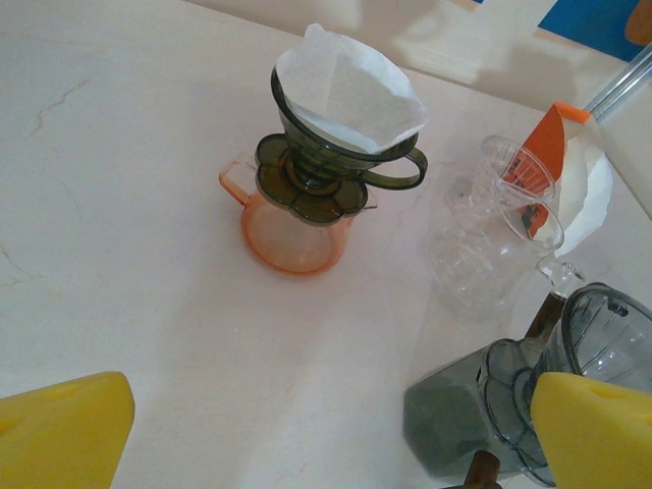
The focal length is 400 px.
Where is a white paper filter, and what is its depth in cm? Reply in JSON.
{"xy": [351, 88], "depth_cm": 27.9}
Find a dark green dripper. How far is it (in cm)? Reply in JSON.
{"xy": [346, 153], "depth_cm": 24.2}
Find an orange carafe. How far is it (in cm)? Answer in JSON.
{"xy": [295, 234], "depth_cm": 38.3}
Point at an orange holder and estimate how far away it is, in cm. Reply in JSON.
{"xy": [577, 178], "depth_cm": 48.4}
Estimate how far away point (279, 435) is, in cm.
29.1
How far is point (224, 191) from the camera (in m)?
0.397
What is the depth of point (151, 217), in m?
0.352
